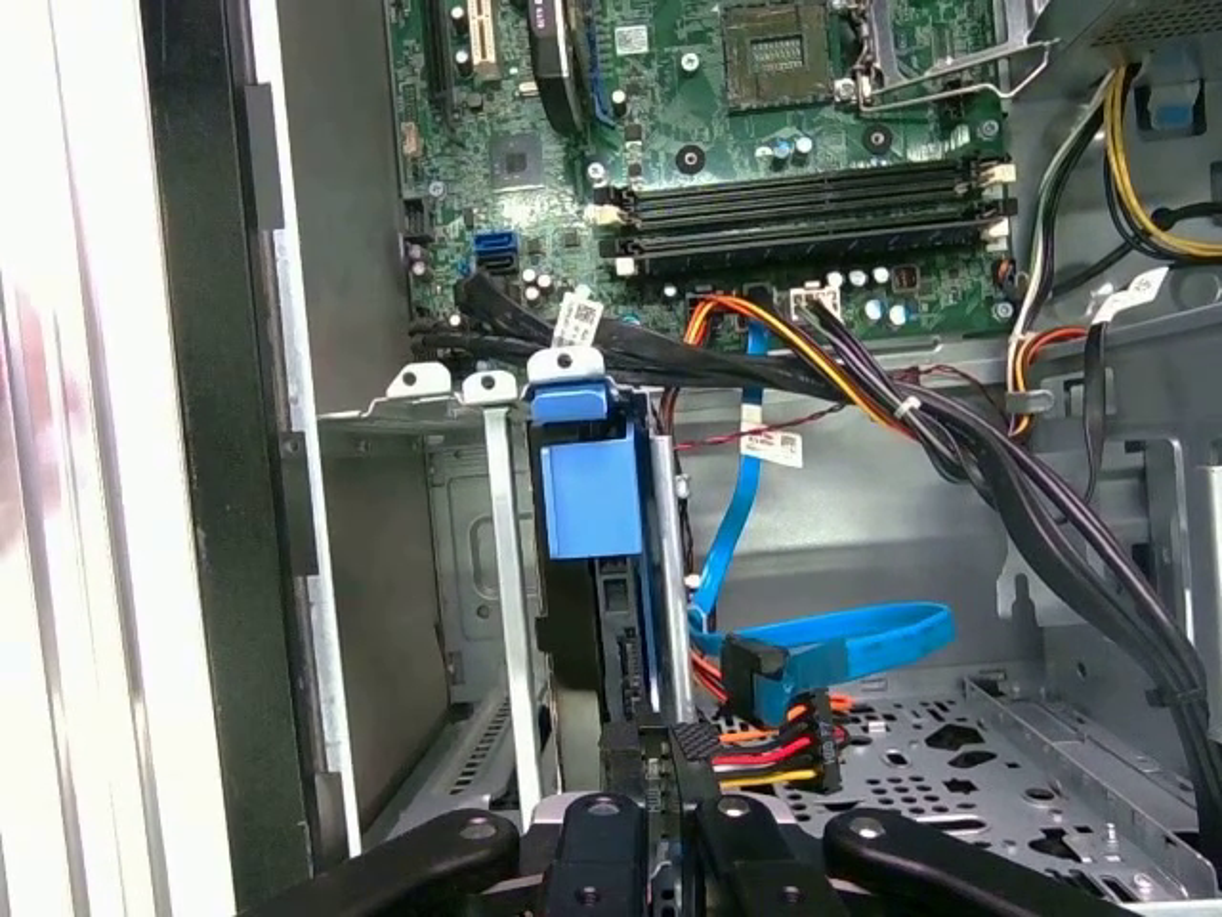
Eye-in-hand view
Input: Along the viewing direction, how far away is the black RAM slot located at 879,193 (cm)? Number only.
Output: 29.8
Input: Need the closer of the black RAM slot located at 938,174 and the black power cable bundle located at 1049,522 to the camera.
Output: black power cable bundle
